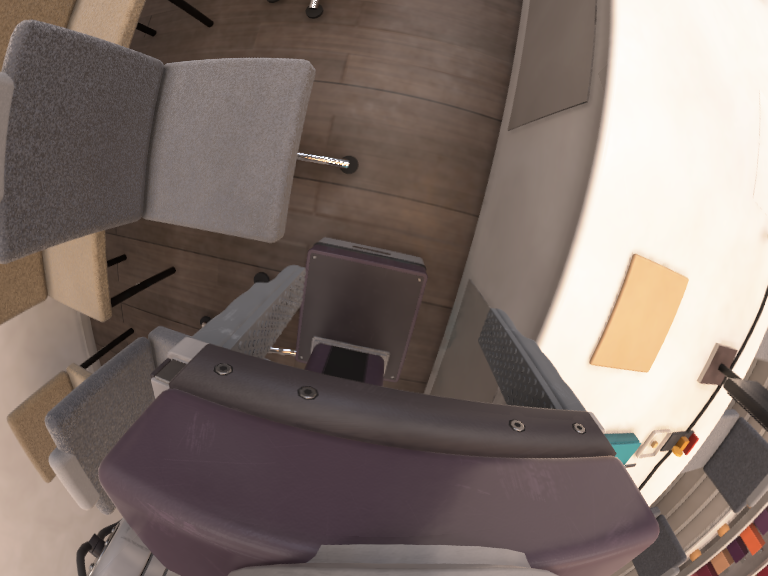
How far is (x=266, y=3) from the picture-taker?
875mm

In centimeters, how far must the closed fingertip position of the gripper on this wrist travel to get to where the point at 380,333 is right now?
89.5

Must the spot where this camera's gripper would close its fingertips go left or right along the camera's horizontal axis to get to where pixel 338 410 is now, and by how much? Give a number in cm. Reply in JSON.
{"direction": "left", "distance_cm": 1.6}

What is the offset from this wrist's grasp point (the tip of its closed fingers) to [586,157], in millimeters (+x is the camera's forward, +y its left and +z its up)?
(295, -377, 258)

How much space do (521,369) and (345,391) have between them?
91 millimetres

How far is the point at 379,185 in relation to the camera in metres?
1.14

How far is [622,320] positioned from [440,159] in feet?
2.80

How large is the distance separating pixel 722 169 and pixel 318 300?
1.21 metres

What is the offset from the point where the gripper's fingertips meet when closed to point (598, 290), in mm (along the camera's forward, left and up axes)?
(289, -374, 6)

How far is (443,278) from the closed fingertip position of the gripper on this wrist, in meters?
1.09

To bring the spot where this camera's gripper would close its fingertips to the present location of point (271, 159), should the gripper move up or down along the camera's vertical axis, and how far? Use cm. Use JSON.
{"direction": "up", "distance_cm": 29.4}

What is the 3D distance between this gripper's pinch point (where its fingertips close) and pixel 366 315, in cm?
86.9

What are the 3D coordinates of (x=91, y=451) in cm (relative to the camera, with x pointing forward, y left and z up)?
(49.5, 76.5, -42.8)

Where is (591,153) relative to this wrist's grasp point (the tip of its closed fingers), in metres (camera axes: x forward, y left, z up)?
(0.278, -0.378, 0.260)

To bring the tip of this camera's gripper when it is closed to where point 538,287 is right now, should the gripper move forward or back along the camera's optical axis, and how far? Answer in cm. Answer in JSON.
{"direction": "forward", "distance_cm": 42.9}

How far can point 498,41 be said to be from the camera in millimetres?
918

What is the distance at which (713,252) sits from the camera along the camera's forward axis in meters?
0.43

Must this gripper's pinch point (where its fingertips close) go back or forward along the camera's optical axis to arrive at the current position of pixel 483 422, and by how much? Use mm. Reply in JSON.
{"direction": "back", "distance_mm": 118}

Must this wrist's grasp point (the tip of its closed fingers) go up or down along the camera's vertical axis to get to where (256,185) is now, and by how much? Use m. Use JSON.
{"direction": "up", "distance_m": 0.242}

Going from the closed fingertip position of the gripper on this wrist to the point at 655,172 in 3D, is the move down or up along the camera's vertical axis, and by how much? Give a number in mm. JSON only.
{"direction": "up", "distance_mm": 219}
